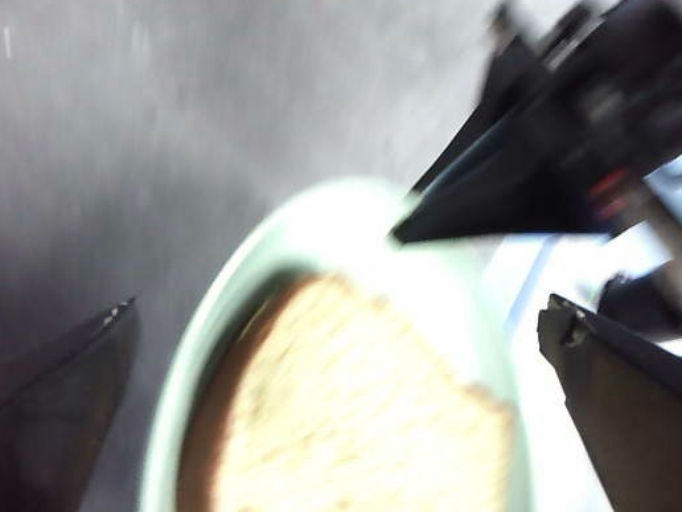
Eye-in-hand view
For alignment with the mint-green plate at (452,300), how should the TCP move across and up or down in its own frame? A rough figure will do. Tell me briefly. It's 5 cm to the right and 6 cm down.
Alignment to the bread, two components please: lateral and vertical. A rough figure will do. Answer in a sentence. Centering the claw on the bread means moving it 0 cm to the left and 3 cm down.
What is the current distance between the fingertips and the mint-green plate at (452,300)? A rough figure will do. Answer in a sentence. From the fingertips, the distance to the mint-green plate comes to 13 cm.
